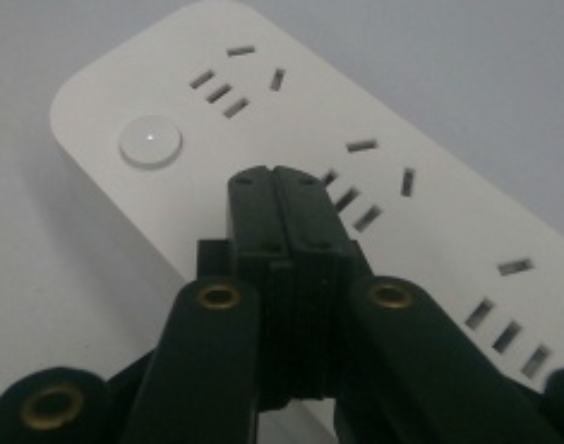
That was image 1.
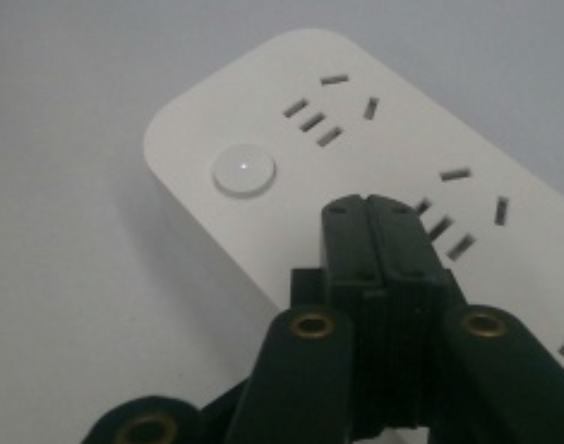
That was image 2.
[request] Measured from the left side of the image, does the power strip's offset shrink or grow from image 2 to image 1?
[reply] Shrink.
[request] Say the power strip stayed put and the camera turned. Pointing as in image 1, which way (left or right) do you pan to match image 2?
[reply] Left.
